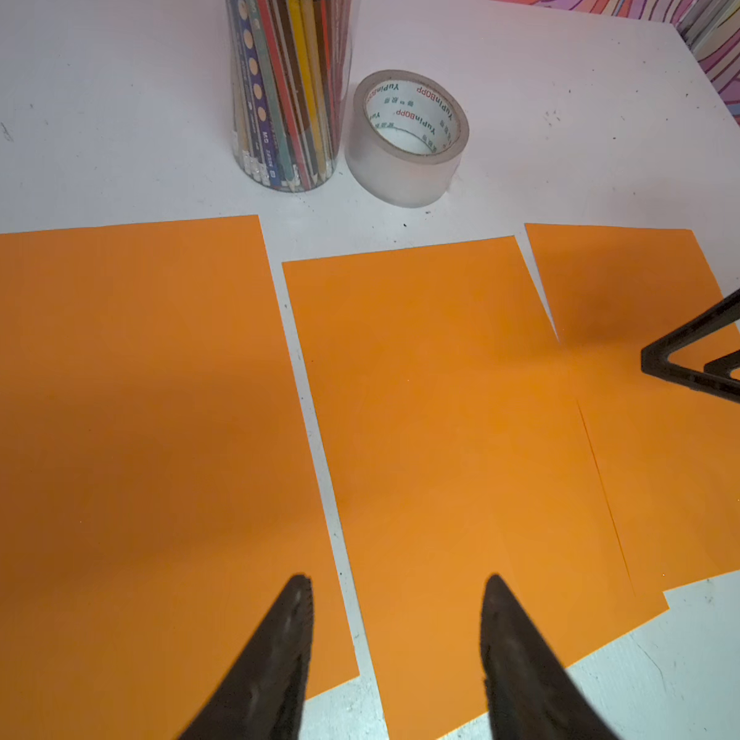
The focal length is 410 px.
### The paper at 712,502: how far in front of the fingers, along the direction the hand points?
Approximately 18.3 centimetres

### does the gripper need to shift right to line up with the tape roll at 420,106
Yep

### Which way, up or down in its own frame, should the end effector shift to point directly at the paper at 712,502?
Down

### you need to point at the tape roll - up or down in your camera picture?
Up

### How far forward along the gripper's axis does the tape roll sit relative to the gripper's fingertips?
Approximately 35.7 centimetres

